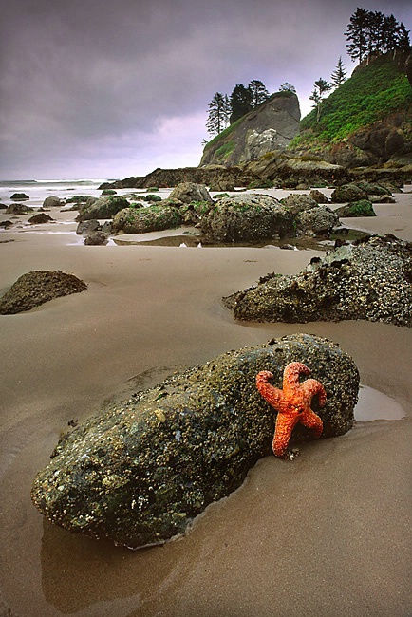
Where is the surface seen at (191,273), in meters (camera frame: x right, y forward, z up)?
(-0.22, 5.35, 0.51)

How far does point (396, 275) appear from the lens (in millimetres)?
3646

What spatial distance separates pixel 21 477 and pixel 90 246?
6602 mm

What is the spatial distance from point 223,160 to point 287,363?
208 feet

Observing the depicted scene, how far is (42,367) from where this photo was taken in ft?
8.95

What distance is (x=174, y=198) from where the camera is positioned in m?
14.3

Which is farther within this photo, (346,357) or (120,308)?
(120,308)

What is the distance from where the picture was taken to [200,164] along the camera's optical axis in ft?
229

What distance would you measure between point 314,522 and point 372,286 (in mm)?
2576

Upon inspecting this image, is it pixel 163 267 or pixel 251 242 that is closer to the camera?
pixel 163 267

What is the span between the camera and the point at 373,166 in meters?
30.1

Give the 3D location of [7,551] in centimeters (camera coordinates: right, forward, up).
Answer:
(-83, 152, -101)

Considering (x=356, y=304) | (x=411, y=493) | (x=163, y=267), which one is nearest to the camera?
(x=411, y=493)

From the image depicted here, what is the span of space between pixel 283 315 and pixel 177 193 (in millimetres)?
12143

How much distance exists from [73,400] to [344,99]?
2083 inches

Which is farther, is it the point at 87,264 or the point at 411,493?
the point at 87,264

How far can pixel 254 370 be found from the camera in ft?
6.62

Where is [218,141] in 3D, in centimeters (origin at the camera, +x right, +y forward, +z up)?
(226, 6444, 2942)

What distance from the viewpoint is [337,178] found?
25.2 metres

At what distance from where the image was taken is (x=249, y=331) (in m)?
3.39

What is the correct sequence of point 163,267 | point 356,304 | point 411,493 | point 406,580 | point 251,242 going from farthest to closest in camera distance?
point 251,242 > point 163,267 > point 356,304 > point 411,493 > point 406,580

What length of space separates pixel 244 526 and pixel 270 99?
74.6 m

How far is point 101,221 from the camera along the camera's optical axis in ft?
41.4
